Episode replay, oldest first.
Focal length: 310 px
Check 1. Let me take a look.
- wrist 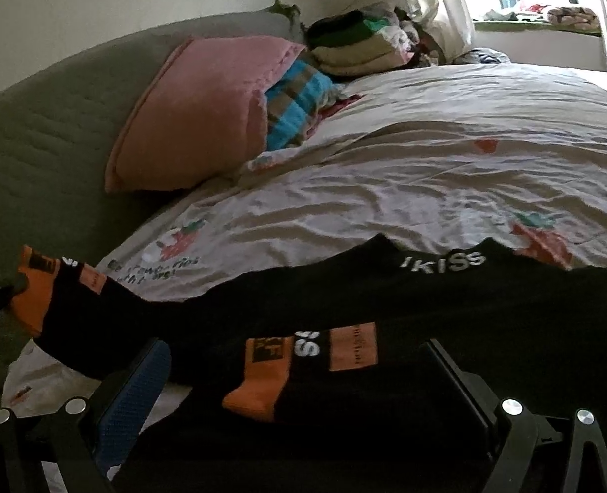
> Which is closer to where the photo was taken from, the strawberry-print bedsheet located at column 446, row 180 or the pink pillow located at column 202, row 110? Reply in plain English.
The nearer to the camera, of the strawberry-print bedsheet located at column 446, row 180 and the pink pillow located at column 202, row 110, is the strawberry-print bedsheet.
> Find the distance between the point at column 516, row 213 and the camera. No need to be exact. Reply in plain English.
Relative to the camera, the point at column 516, row 213 sits at a depth of 32 cm.
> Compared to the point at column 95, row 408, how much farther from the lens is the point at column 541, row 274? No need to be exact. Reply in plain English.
From the viewpoint, the point at column 541, row 274 is farther than the point at column 95, row 408 by approximately 17 cm.
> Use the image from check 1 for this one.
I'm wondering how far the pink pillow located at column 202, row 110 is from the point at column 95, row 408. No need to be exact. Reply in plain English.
The distance separating the point at column 95, row 408 and the pink pillow located at column 202, row 110 is roughly 70 cm.
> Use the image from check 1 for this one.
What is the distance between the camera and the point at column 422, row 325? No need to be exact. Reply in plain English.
The camera sees the point at column 422, row 325 at a depth of 25 cm.
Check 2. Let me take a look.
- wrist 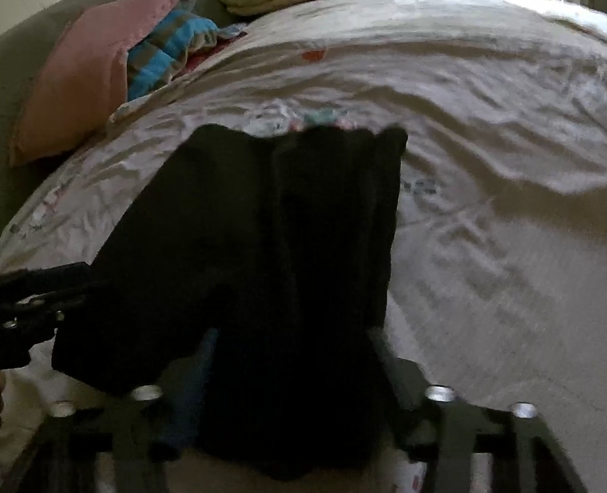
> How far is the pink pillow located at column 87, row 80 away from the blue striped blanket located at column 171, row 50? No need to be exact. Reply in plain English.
The direct distance between the pink pillow located at column 87, row 80 and the blue striped blanket located at column 171, row 50 works out to 25 cm.
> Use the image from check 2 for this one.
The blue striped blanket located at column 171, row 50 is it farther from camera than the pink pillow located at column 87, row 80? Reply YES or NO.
YES
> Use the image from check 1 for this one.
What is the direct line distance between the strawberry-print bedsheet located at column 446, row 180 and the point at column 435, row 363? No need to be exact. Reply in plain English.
In the real scene, the strawberry-print bedsheet located at column 446, row 180 and the point at column 435, row 363 are separated by 40 cm, point to point.
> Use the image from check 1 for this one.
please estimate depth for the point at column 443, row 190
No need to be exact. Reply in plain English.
From the lens, the point at column 443, row 190 is about 42 cm away.
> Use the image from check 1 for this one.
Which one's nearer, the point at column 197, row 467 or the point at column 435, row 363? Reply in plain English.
Comparing how far the point at column 197, row 467 and the point at column 435, row 363 are from the camera, the nearer is the point at column 435, row 363.
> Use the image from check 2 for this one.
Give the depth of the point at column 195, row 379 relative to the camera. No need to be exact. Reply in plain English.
The distance from the camera to the point at column 195, row 379 comes out to 8 cm.
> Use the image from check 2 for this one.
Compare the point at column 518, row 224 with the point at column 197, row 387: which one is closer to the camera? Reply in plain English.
Between the point at column 518, row 224 and the point at column 197, row 387, the lens is nearest to the point at column 197, row 387.
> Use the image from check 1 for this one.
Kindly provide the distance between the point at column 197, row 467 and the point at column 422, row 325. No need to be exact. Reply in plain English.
The actual distance between the point at column 197, row 467 and the point at column 422, row 325 is close to 22 cm.
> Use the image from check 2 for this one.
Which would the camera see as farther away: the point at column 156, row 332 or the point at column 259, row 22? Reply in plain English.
Measured from the camera, the farther of the point at column 156, row 332 and the point at column 259, row 22 is the point at column 259, row 22.
